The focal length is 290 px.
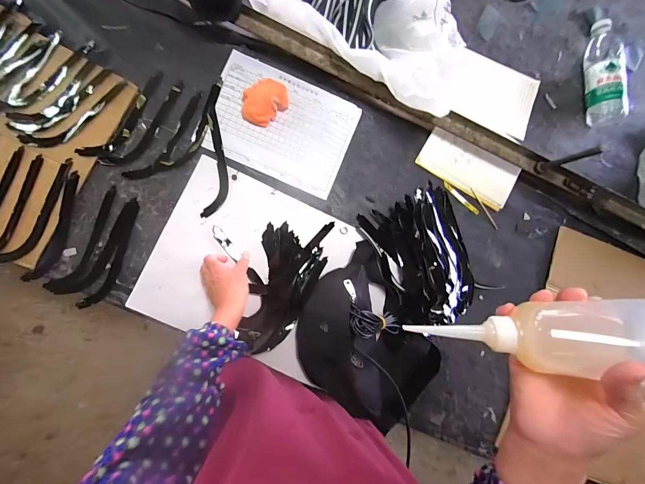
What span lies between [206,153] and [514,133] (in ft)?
2.172

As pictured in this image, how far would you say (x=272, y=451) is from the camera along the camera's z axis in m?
0.279

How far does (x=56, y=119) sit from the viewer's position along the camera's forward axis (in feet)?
1.735

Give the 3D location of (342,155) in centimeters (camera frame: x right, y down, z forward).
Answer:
(4.1, -18.2, 60.9)

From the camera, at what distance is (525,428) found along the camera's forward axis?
255 mm

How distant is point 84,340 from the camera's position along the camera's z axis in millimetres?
1256

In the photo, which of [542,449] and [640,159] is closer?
[542,449]

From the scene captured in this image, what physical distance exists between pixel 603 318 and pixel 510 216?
1.523ft

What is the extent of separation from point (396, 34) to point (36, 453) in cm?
197.4

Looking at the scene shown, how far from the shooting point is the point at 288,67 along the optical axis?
61.8cm

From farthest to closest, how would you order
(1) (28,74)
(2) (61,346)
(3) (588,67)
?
1. (2) (61,346)
2. (3) (588,67)
3. (1) (28,74)

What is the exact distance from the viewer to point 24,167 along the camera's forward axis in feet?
1.699

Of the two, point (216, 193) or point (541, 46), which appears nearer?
point (216, 193)

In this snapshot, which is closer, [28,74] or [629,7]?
[28,74]

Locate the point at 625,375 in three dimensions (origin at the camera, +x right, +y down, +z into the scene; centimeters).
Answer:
(20.3, 9.0, 20.5)

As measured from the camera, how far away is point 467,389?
61.4 cm

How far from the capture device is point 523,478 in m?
0.259

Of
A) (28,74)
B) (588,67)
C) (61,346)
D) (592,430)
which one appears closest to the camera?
(592,430)

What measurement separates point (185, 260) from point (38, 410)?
137.6 centimetres

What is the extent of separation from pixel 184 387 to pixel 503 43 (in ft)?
3.039

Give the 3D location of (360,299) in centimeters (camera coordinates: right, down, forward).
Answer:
(6.5, 9.8, 51.0)

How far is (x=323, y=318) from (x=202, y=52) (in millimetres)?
575

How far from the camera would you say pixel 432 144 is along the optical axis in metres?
0.631
